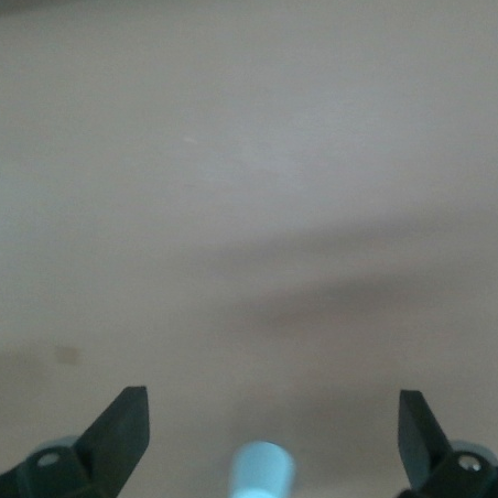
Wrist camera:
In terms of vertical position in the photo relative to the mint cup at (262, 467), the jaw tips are further up.
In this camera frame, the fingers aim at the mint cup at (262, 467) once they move down.
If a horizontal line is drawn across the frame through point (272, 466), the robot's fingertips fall above it.
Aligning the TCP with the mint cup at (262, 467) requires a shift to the left.
